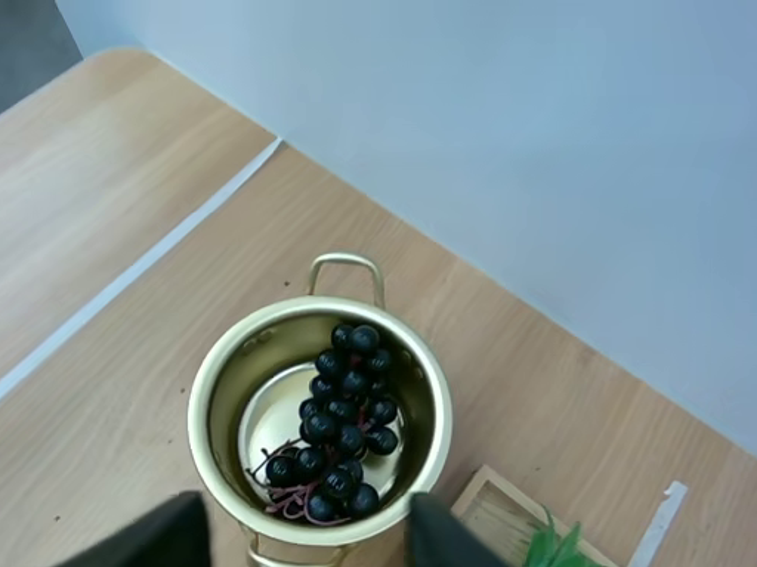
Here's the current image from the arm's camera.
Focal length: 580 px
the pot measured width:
16cm
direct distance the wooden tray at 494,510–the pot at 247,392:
20cm
